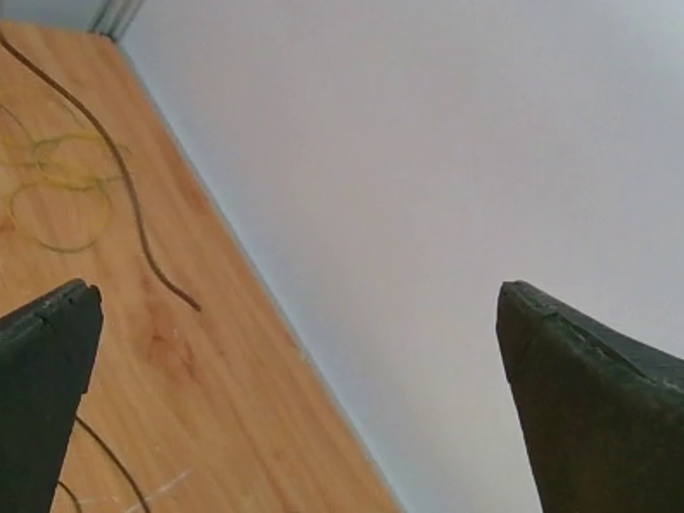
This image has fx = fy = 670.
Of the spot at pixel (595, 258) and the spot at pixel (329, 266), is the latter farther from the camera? yes
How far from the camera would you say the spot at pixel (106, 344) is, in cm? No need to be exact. 54
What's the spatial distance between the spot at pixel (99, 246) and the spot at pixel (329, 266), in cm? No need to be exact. 23
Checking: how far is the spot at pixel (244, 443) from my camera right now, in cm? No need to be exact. 57
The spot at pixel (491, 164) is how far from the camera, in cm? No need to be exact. 58
